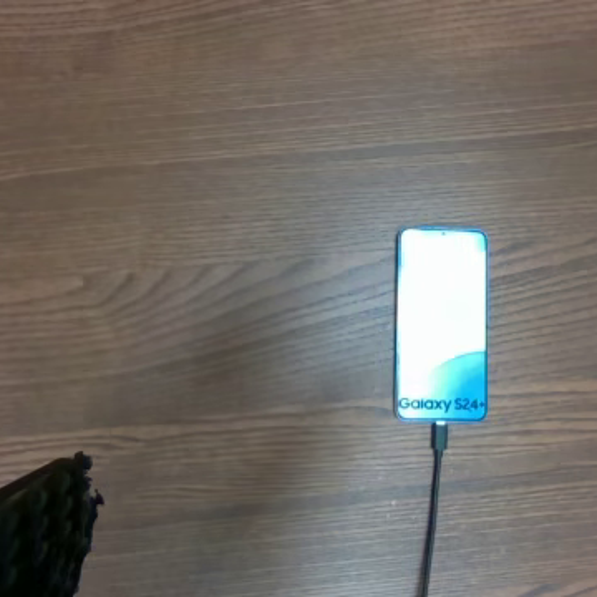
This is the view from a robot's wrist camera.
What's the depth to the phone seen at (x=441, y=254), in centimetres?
About 45 centimetres from the camera.

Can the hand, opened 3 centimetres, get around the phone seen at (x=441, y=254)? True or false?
false

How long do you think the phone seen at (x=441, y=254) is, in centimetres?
Looks like 16 centimetres.

